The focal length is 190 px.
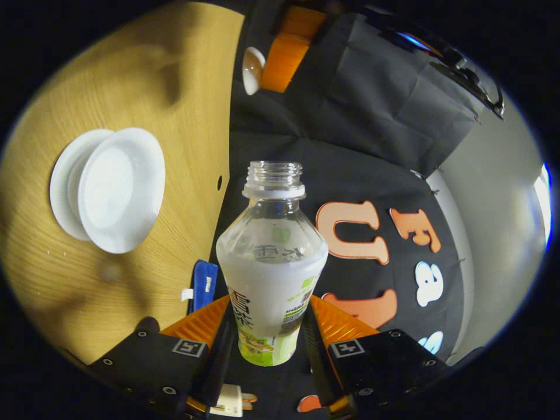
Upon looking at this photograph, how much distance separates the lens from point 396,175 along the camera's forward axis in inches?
38.44

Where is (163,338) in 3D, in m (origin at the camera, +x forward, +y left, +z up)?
(0.057, 0.056, -0.072)

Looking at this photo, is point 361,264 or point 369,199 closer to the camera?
point 361,264

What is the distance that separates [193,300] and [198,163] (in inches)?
15.07

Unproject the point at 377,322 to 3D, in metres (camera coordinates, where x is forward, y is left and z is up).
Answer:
(0.477, -0.353, -0.442)

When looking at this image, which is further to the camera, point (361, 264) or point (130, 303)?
point (361, 264)

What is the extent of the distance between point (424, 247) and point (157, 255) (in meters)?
1.099

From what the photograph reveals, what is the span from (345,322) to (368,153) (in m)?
1.037

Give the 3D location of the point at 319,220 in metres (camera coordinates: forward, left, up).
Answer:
(0.685, -0.146, -0.045)

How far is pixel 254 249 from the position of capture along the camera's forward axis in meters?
0.078

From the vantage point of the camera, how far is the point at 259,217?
8.8cm

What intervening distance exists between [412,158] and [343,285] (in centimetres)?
104.8

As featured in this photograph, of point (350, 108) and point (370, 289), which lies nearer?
point (370, 289)

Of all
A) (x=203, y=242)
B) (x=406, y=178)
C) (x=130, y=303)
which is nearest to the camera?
(x=130, y=303)

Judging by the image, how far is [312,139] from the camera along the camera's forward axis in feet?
2.772

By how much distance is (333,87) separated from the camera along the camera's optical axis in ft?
2.072

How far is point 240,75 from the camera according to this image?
614mm

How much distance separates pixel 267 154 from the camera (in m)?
0.792

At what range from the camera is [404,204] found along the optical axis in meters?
0.896

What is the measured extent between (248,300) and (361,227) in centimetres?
72.5

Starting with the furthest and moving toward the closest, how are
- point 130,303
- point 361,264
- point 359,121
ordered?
point 359,121 > point 361,264 > point 130,303

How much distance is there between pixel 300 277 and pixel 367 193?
87.3 centimetres

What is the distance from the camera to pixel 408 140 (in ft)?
2.769
